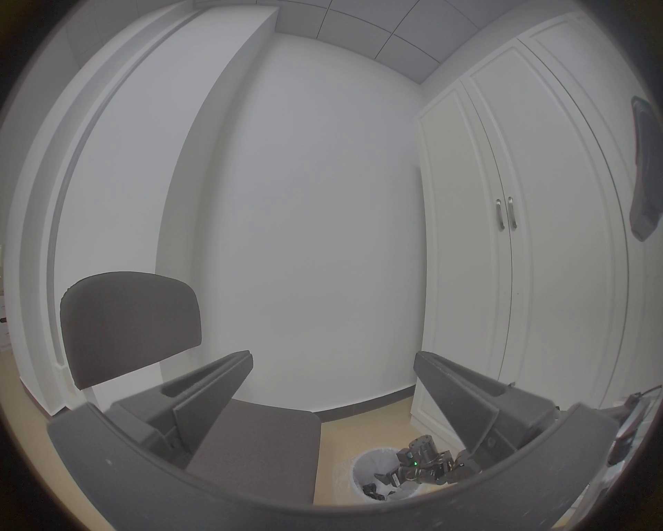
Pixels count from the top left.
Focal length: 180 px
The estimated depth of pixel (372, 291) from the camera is 0.93 m.
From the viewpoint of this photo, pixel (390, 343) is 0.96 m away.
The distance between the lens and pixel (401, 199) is 1.04 m.
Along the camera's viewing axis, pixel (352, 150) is 0.94 m out.
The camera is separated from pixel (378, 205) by 0.98 m.
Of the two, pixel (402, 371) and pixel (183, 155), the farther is pixel (402, 371).
